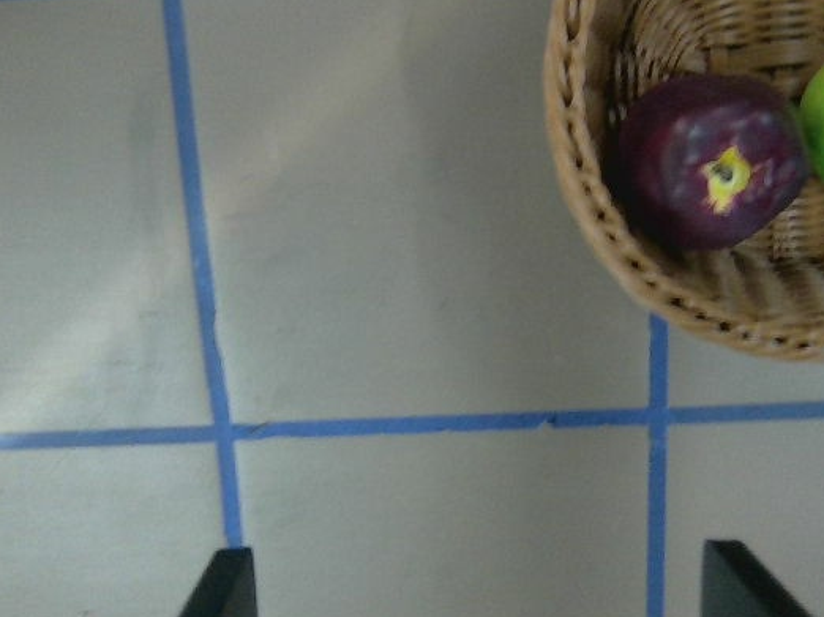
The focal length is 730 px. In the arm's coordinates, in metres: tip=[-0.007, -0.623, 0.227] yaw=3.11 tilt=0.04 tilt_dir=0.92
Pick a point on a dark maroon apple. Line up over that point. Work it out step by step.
Dark maroon apple: pixel (712, 153)
Going straight down, the gripper lands at: (455, 351)
Offset right in the image ≈ 0.101 m
Offset up in the image ≈ 0.096 m
Image right, in the arm's axes = (cos(yaw), sin(yaw)) = (cos(3.11), sin(3.11)) = (-1.000, 0.032)
Image up, in the arm's axes = (-sin(yaw), cos(yaw)) = (-0.032, -1.000)
Move = offset right × image right + offset up × image up = 0.101 × (-1.000, 0.032) + 0.096 × (-0.032, -1.000) = (-0.104, -0.093) m
New position = tip + move = (-0.007, -0.623) + (-0.104, -0.093) = (-0.111, -0.716) m
Length of the move = √((-0.104)² + (-0.093)²) = 0.140 m
Lined up already (within 0.02 m)? 0.140 ≥ 0.02, so no
